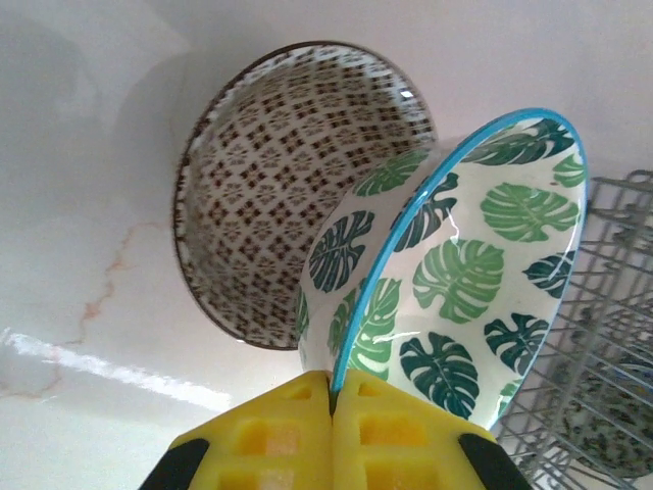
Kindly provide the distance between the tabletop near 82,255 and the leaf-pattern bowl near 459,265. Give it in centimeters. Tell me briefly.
Roughly 15.5 centimetres in a straight line.
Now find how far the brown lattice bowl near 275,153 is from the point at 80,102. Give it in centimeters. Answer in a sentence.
It's about 7.9 centimetres.
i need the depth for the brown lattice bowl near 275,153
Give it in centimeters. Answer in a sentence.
The brown lattice bowl near 275,153 sits about 18.6 centimetres away.
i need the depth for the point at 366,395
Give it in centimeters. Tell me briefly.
Somewhere near 8.0 centimetres.
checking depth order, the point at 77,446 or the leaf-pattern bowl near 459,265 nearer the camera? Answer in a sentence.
I'd say the leaf-pattern bowl near 459,265.
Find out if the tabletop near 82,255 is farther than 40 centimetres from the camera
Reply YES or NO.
NO
